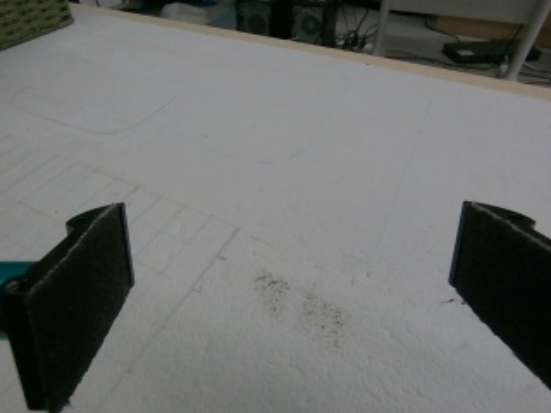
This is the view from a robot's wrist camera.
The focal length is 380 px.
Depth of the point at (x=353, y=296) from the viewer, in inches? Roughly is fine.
Approx. 7 inches

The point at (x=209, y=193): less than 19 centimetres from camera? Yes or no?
No

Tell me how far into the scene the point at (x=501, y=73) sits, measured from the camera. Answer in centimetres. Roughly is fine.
Approx. 177 centimetres

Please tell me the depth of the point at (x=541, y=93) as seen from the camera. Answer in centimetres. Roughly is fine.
Approx. 36 centimetres

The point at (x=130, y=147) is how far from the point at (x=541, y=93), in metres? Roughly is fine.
Approx. 0.37 metres

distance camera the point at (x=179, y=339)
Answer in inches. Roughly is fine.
Approx. 7 inches

